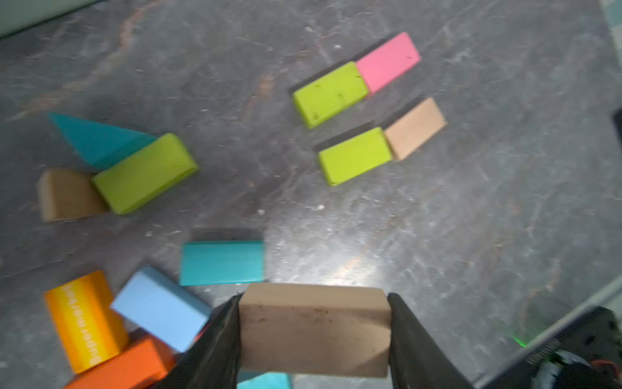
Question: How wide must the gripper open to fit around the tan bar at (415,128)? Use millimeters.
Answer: It's about 30 mm across.

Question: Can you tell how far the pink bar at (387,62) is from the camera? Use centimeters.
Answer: I'd say 19.7 cm.

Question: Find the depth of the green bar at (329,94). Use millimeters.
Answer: That's 186 mm.

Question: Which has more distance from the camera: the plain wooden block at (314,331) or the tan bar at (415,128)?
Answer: The more distant is the tan bar.

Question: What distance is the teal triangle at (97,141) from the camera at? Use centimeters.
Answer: Its depth is about 14.2 cm.

